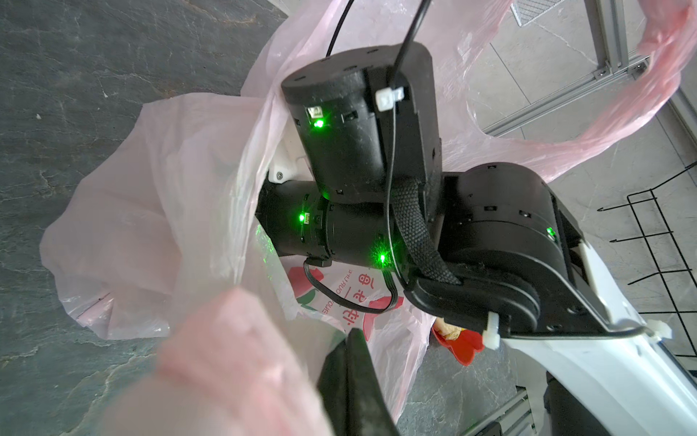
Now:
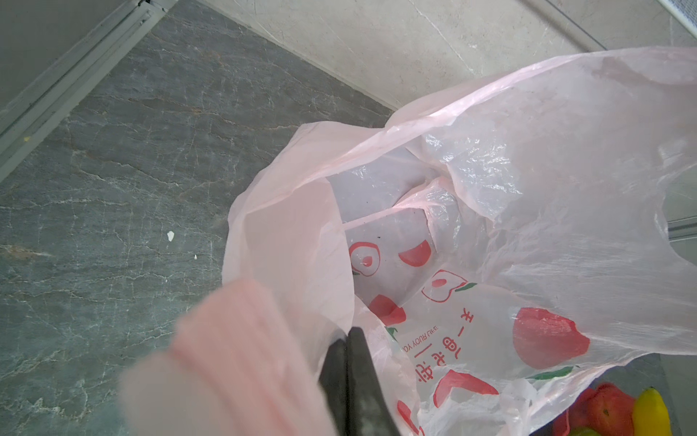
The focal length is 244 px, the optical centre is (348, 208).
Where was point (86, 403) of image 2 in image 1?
out of view
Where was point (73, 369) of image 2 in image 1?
out of view
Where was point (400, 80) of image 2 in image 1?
out of view
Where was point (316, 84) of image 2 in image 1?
out of view
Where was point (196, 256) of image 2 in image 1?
[39, 116]
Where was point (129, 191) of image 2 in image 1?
out of view
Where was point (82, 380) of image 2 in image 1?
out of view
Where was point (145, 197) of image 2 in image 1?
out of view
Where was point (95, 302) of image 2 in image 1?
out of view
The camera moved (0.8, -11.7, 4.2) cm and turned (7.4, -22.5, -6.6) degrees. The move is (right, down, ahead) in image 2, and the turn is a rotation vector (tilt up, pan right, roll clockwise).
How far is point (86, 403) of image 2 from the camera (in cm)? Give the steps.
Same point in image 1: out of view, so can't triangulate
Depth by eye ≈ 20.6 cm
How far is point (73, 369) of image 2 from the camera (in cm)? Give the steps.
Same point in image 1: out of view, so can't triangulate
Depth by eye ≈ 20.9 cm
